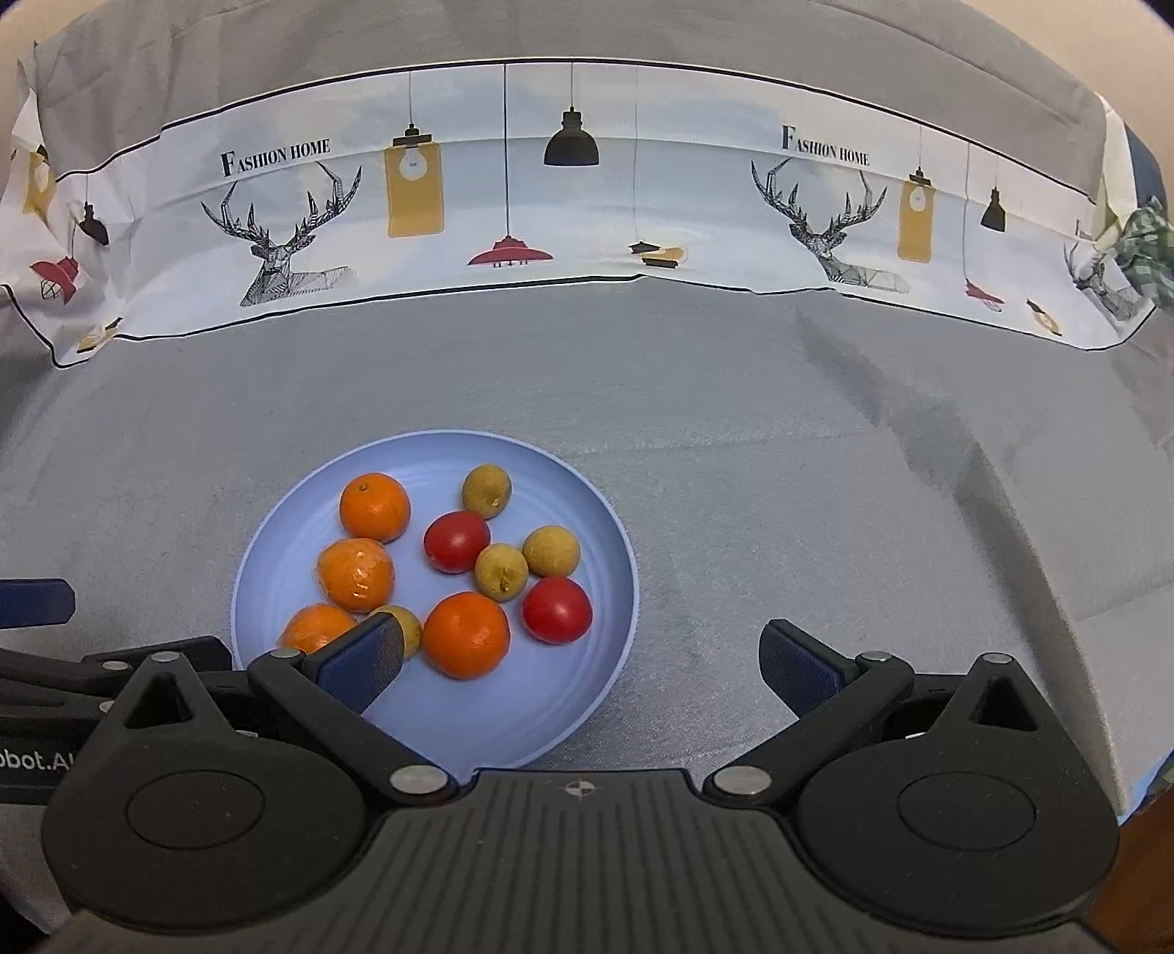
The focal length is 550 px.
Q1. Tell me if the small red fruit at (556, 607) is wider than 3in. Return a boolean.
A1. False

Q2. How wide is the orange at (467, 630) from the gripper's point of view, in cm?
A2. 3.7cm.

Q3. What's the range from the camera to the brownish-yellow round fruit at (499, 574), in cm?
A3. 25.6cm.

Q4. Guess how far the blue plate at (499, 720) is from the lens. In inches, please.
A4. 8.8in.

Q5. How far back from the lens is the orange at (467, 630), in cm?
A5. 22.5cm.

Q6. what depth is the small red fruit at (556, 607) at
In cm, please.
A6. 24.2cm.

